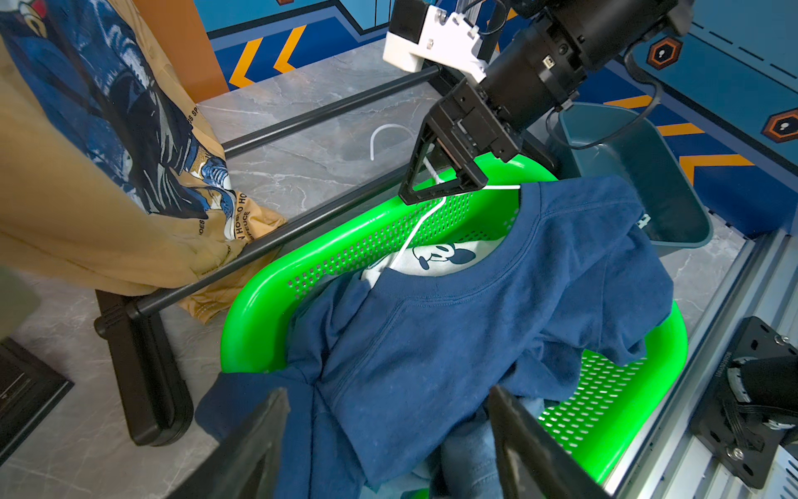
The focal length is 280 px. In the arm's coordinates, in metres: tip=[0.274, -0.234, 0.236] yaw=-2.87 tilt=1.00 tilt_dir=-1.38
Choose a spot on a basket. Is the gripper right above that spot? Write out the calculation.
Basket: pixel (597, 421)
Where the gripper would land: (371, 411)
Gap right in the image ≈ 0.181 m
Gap up in the image ≈ -0.008 m
Image right, in the arm's axes = (cos(yaw), sin(yaw)) = (cos(-2.87), sin(-2.87)) = (-0.963, -0.268)
Image up, in the arm's axes = (-sin(yaw), cos(yaw)) = (0.268, -0.963)
Move = gap right × image right + gap up × image up = 0.181 × (-0.963, -0.268) + (-0.008) × (0.268, -0.963) = (-0.176, -0.041) m
Goal = tip + move = (0.274, -0.234) + (-0.176, -0.041) = (0.098, -0.275) m
Distance to move = √((-0.176)² + (-0.041)²) = 0.181 m
Lined up (within 0.02 m)? 0.181 ≥ 0.02, so no
